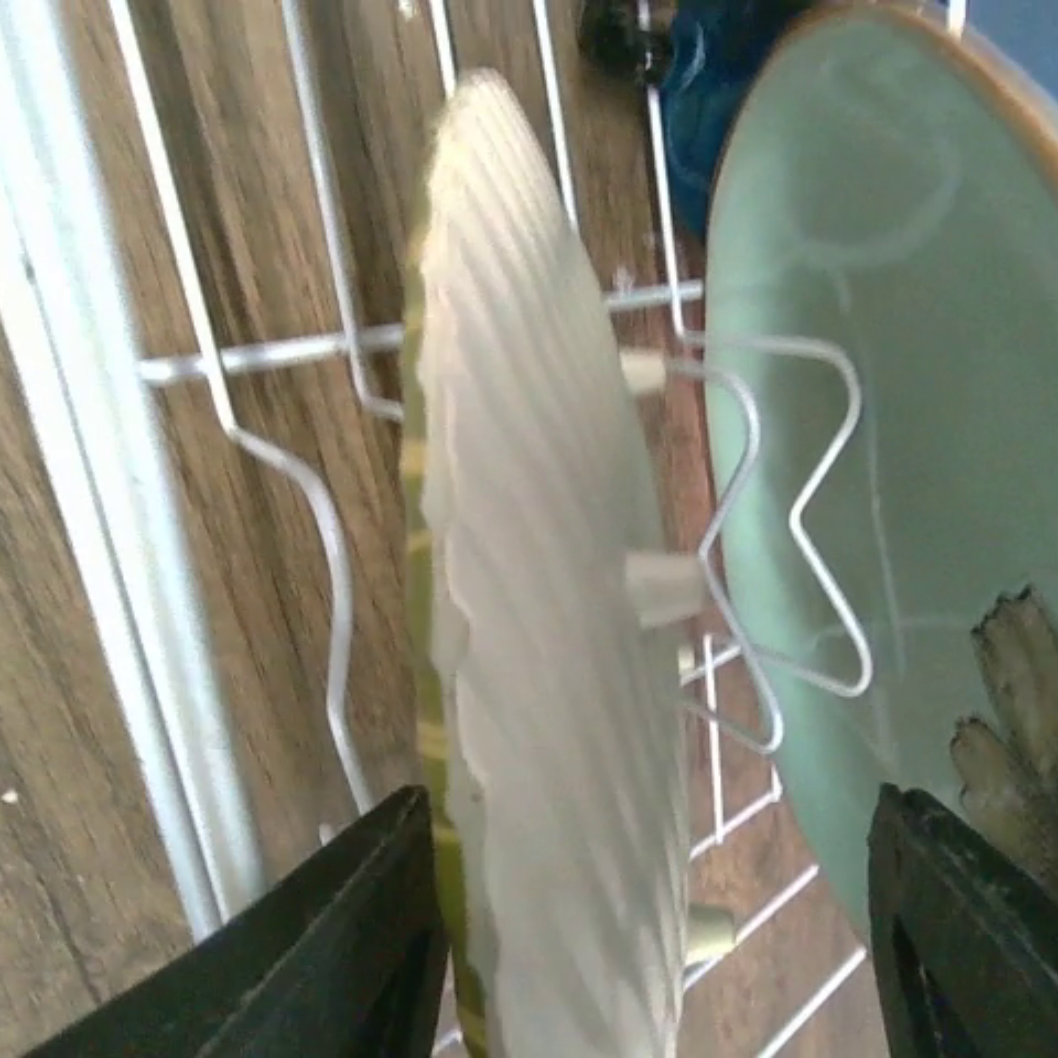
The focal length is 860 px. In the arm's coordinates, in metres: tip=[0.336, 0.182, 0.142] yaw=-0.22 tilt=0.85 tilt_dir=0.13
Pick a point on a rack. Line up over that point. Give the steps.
Rack: pixel (47, 243)
Going straight down, the gripper lands at: (232, 620)
Offset right in the picture ≈ -0.026 m
Offset up in the picture ≈ 0.074 m
Picture right, in the arm's axes = (cos(yaw), sin(yaw)) = (cos(-0.22), sin(-0.22)) = (0.976, -0.218)
Picture up, in the arm's axes = (-sin(yaw), cos(yaw)) = (0.218, 0.976)
Move = offset right * picture right + offset up * picture up = -0.026 * (0.976, -0.218) + 0.074 * (0.218, 0.976) = (-0.009, 0.078) m
New position = tip + move = (0.336, 0.182) + (-0.009, 0.078) = (0.327, 0.260) m
Length of the move = sqrt((-0.009)^2 + 0.078^2) = 0.079 m
Lined up to begin with (within 0.02 m)? 0.079 >= 0.02, so no
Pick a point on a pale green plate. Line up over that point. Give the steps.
Pale green plate: pixel (1008, 519)
Going straight down, the gripper lands at: (232, 620)
Offset right in the picture ≈ 0.049 m
Offset up in the picture ≈ 0.032 m
Picture right, in the arm's axes = (cos(yaw), sin(yaw)) = (cos(-0.22), sin(-0.22)) = (0.976, -0.218)
Picture up, in the arm's axes = (-sin(yaw), cos(yaw)) = (0.218, 0.976)
Move = offset right * picture right + offset up * picture up = 0.049 * (0.976, -0.218) + 0.032 * (0.218, 0.976) = (0.055, 0.021) m
New position = tip + move = (0.336, 0.182) + (0.055, 0.021) = (0.391, 0.203) m
Length of the move = sqrt(0.055^2 + 0.021^2) = 0.059 m
Lined up to begin with (within 0.02 m)? 0.059 >= 0.02, so no
